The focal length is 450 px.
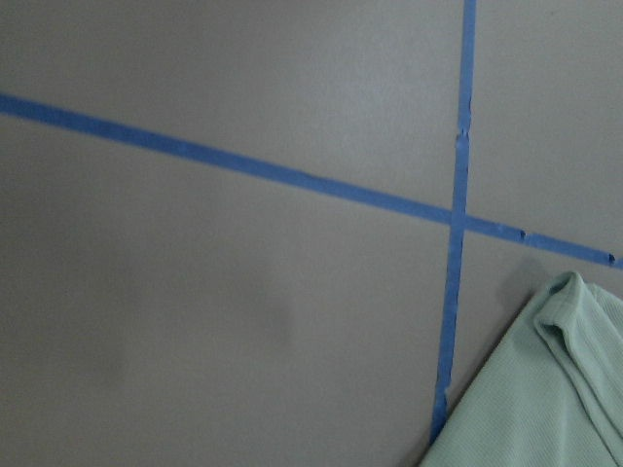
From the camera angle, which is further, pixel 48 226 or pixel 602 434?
pixel 602 434

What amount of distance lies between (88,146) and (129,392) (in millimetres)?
126

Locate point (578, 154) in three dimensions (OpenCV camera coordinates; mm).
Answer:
(197, -61, 334)

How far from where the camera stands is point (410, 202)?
0.927 feet

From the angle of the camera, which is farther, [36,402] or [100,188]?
[100,188]

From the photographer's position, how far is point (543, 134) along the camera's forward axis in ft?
1.080

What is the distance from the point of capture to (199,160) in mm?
248

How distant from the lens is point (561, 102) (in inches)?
13.49

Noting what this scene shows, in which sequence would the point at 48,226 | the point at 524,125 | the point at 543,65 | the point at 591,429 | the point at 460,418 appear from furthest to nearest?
the point at 543,65 → the point at 524,125 → the point at 591,429 → the point at 460,418 → the point at 48,226

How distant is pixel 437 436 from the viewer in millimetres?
254

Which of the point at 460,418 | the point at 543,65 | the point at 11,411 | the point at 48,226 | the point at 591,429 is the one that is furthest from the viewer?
the point at 543,65

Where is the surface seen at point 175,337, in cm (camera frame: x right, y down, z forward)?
(-6.8, 5.1, 22.7)

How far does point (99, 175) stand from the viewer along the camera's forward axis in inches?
9.15

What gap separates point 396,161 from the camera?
0.947ft

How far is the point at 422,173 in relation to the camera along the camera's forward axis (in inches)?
11.51

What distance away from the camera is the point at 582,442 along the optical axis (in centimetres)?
27.6

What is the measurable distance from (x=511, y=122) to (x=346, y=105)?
126mm

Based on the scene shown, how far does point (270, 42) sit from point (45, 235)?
0.556 feet

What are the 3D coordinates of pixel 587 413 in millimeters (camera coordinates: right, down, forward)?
(171, 110, 280)

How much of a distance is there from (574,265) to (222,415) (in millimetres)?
250

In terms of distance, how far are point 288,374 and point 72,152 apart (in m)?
0.160

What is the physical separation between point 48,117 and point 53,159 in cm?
2.3

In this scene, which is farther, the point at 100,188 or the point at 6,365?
the point at 100,188
